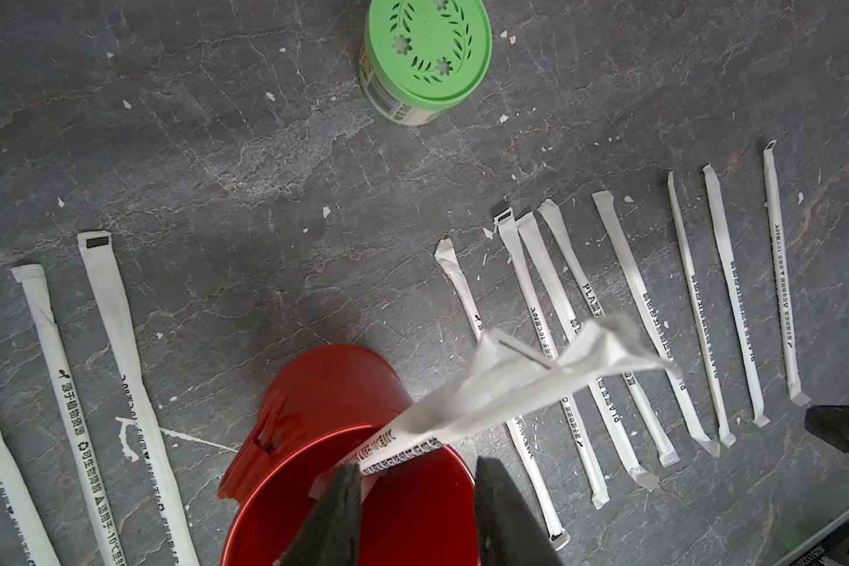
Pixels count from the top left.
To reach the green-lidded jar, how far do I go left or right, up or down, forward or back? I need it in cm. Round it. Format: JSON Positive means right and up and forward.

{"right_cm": 0, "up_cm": 9, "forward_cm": 17}

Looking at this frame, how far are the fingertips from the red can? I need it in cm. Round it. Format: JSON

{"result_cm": 8}

